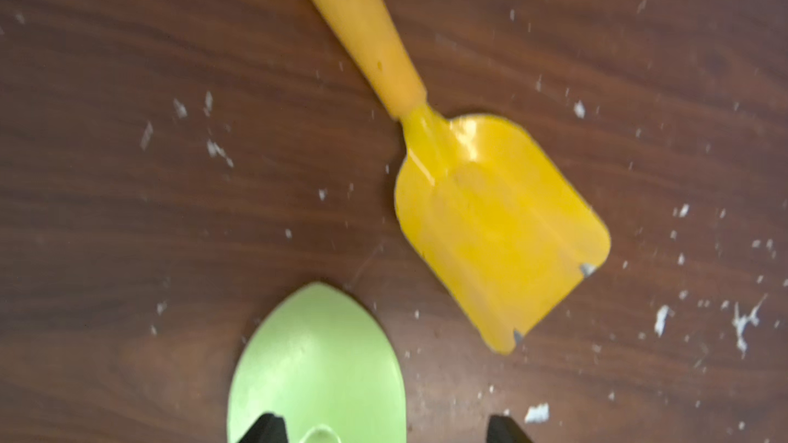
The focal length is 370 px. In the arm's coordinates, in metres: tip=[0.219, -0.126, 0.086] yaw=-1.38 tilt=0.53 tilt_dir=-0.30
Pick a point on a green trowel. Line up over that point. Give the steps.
Green trowel: pixel (315, 386)
Going straight down, the gripper lands at: (342, 336)
Error right in the picture ≈ -0.011 m
Error up in the picture ≈ -0.020 m
Picture right, in the arm's axes = (cos(yaw), sin(yaw)) = (cos(-1.38), sin(-1.38)) = (0.190, -0.982)
Picture up, in the arm's axes = (-sin(yaw), cos(yaw)) = (0.982, 0.190)
Move = error right × picture right + error up × picture up = -0.011 × (0.190, -0.982) + (-0.020) × (0.982, 0.190) = (-0.022, 0.007) m
Goal = tip + move = (0.219, -0.126) + (-0.022, 0.007) = (0.197, -0.119) m
Distance to move = √((-0.022)² + 0.007²) = 0.023 m
Lined up already (within 0.02 m)? 0.023 ≥ 0.02, so no
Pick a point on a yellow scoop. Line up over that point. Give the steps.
Yellow scoop: pixel (492, 220)
Going straight down, the gripper lands at: (342, 336)
Error right in the picture ≈ 0.069 m
Error up in the picture ≈ 0.045 m
Picture right, in the arm's axes = (cos(yaw), sin(yaw)) = (cos(-1.38), sin(-1.38)) = (0.190, -0.982)
Picture up, in the arm's axes = (-sin(yaw), cos(yaw)) = (0.982, 0.190)
Move = error right × picture right + error up × picture up = 0.069 × (0.190, -0.982) + 0.045 × (0.982, 0.190) = (0.057, -0.059) m
Goal = tip + move = (0.219, -0.126) + (0.057, -0.059) = (0.276, -0.185) m
Distance to move = √(0.057² + (-0.059)²) = 0.082 m
Lined up already (within 0.02 m)? 0.082 ≥ 0.02, so no
